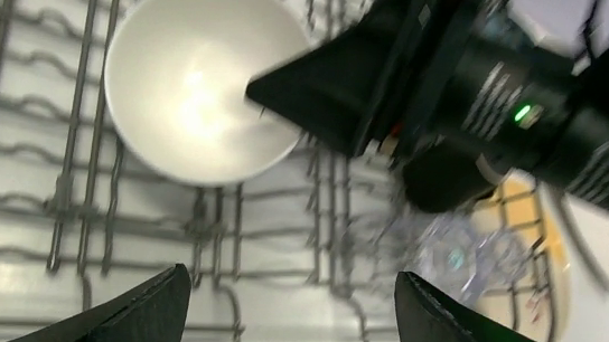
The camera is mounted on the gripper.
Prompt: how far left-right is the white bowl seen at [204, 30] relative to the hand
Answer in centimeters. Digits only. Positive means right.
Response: -5.9

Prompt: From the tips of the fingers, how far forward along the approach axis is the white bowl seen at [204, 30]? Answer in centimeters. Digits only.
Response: 17.7

